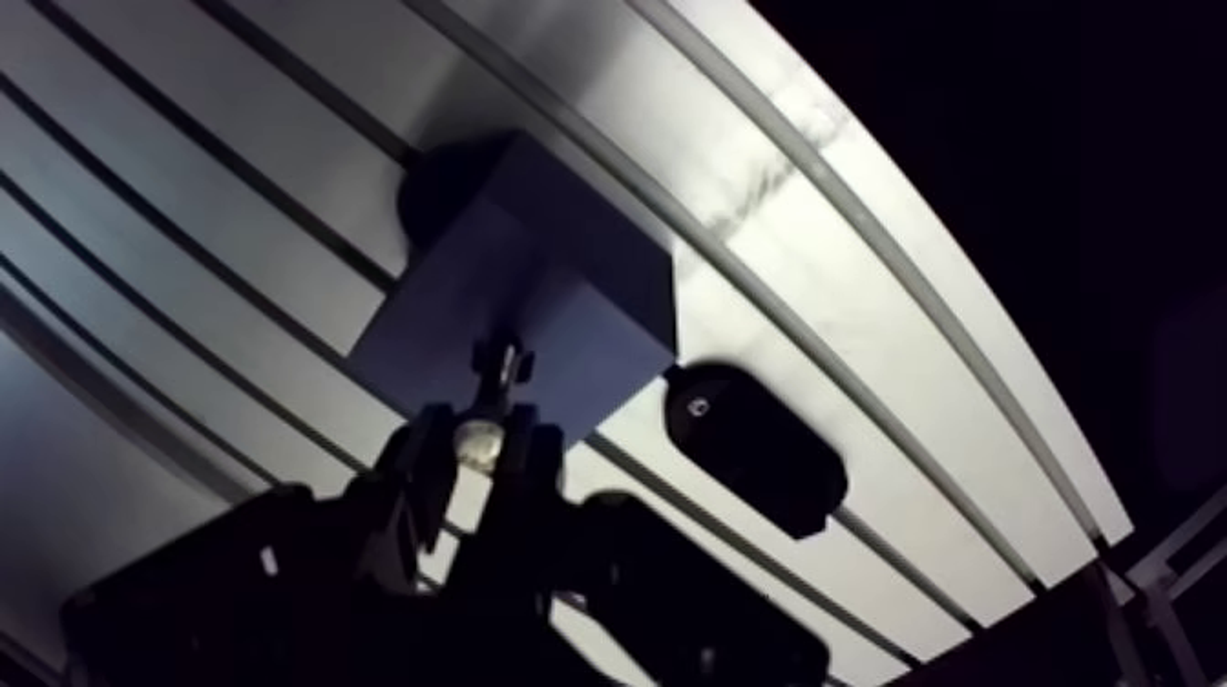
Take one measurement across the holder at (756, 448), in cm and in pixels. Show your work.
Physical span ≈ 4.5 cm
Opposite edges: (720, 482), (786, 402)
Apparent span = √((786 − 720)² + (482 − 402)²) = 104 px
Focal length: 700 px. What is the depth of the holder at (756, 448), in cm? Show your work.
Depth = focal length × physical span ÷ apparent span = 700 × 4.5 ÷ 104 = 30.3 cm
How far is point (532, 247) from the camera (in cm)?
18.9
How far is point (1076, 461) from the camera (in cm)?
30.8
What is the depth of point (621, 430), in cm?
31.0
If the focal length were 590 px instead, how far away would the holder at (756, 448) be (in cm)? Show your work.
Depth = focal length × physical span ÷ apparent span = 590 × 4.5 ÷ 104 = 25.5 cm
